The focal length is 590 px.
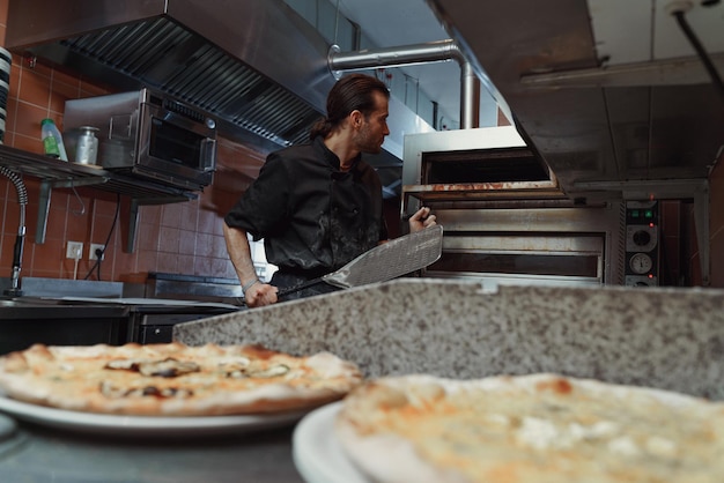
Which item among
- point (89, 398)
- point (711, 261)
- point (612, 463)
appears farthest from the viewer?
point (711, 261)

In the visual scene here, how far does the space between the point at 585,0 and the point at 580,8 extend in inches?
1.4

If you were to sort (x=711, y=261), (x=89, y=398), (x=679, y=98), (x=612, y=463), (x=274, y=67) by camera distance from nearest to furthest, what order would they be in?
(x=612, y=463)
(x=89, y=398)
(x=679, y=98)
(x=711, y=261)
(x=274, y=67)

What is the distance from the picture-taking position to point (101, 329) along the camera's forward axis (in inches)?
104

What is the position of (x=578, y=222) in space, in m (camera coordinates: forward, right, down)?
(2.83, 1.05, -0.09)

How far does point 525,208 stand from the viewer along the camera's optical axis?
2926 mm

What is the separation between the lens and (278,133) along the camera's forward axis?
4.36 metres

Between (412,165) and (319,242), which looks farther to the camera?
(412,165)

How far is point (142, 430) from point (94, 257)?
126 inches

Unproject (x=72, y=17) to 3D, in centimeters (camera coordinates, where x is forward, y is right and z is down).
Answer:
(291, -144, -111)

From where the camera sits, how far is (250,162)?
4.73 meters

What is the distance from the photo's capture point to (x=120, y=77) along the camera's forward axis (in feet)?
11.2

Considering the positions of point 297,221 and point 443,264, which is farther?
point 443,264

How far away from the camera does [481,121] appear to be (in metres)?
7.80

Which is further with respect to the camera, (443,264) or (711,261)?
(443,264)

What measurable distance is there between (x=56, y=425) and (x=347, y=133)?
2.10 m

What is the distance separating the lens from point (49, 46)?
303cm

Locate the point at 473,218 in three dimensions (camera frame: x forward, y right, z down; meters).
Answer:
(3.05, 0.58, -0.12)

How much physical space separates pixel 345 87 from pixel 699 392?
2.12 metres

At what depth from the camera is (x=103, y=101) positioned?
127 inches

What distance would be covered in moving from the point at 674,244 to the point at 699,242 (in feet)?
2.74

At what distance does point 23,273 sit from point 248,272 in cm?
153

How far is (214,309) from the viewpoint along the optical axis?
10.7ft
